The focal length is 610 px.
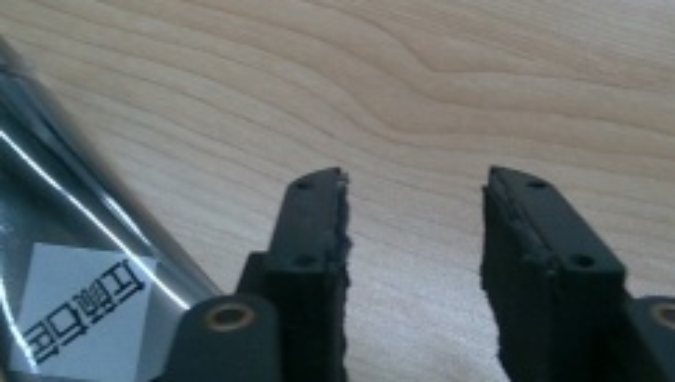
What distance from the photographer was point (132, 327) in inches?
5.41

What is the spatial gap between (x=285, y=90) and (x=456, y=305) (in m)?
0.085

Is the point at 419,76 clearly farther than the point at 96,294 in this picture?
Yes

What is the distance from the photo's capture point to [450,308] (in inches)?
6.06

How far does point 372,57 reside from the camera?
0.194m

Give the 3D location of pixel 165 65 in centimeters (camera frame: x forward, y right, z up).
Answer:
(20.1, -5.6, 4.1)

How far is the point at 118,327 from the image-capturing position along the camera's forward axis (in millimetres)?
138

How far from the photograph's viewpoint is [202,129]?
188 millimetres

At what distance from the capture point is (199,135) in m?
0.187

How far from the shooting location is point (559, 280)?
7.1 centimetres

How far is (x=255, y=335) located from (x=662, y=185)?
0.458 feet

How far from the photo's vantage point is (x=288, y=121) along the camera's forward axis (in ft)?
0.610

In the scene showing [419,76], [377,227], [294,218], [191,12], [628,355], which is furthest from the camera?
[191,12]

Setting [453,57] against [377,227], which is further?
[453,57]

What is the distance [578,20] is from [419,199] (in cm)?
8.3

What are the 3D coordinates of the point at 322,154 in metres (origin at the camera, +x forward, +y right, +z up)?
(0.179, -0.004, 0.011)

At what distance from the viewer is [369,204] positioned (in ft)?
0.556

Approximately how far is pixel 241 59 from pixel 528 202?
0.437 ft

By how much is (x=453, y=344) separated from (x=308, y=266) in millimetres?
87

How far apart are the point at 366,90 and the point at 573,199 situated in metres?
0.069

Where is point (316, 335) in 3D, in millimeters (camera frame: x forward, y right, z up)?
(76, -2, -18)

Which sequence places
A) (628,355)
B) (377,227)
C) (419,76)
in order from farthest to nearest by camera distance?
1. (419,76)
2. (377,227)
3. (628,355)

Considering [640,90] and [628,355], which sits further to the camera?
[640,90]
